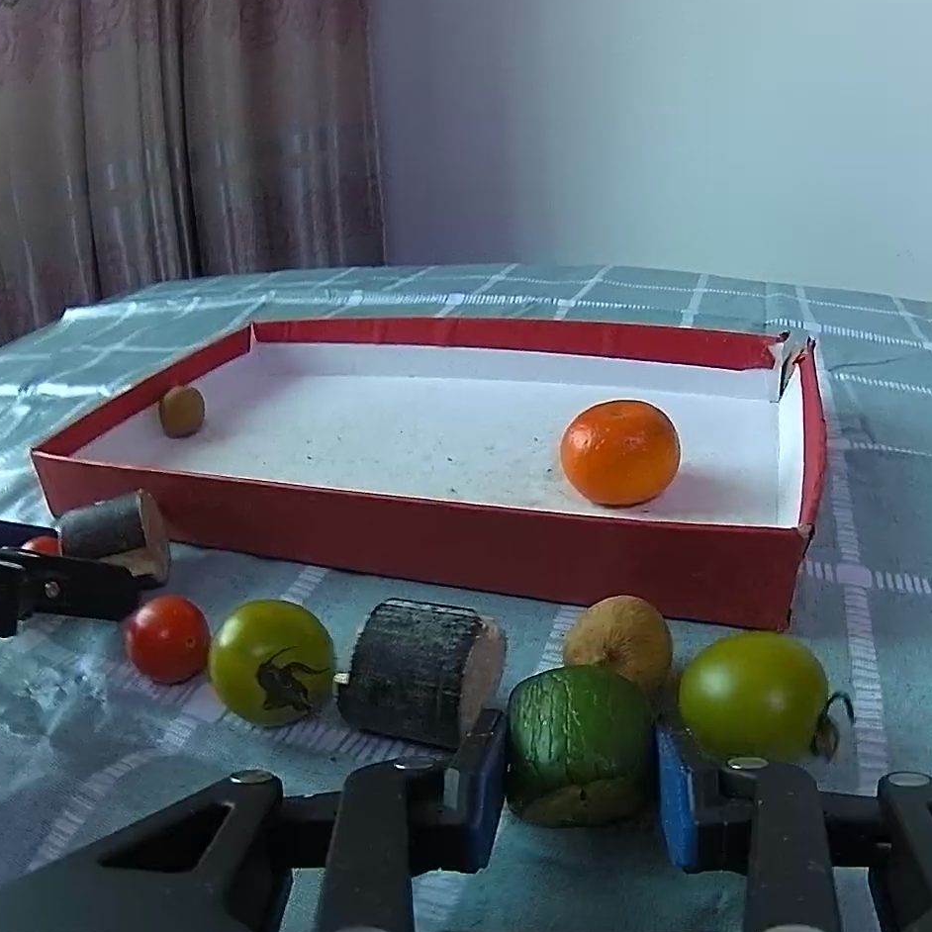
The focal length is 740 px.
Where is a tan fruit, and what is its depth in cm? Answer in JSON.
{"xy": [619, 640], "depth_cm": 18.3}
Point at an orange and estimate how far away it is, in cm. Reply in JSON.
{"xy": [619, 452], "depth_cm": 26.8}
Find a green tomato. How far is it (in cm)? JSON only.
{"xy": [753, 697], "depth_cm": 16.2}
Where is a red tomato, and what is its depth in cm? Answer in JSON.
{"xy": [167, 637], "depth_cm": 19.0}
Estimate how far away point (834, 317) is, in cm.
53.7
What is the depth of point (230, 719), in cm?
18.5
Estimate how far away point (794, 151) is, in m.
0.97
